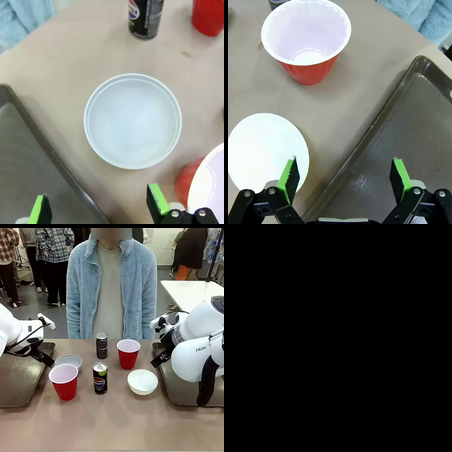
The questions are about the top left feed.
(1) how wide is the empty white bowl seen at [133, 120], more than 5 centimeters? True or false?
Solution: True.
